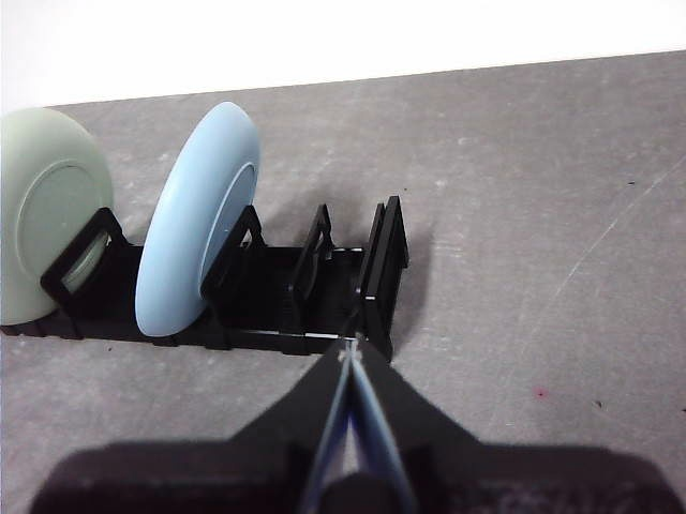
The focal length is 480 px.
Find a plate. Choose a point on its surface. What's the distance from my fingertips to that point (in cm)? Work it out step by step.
Where the fingertips would meet: at (351, 348), depth ≈ 13.4 cm
Plate: at (208, 190), depth ≈ 32.0 cm
Ahead = object depth − fingertip depth = 32.0 − 13.4 = 18.6 cm
Right of the fingertips ≈ -9.5 cm
Down from the fingertips ≈ -6.9 cm
Straight-line distance = √(ahead² + right² + down²) = √(18.6² + (-9.5)² + (-6.9)²) = 22.0 cm
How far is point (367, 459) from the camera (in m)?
0.10
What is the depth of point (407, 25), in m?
0.70
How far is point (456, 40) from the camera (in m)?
0.70
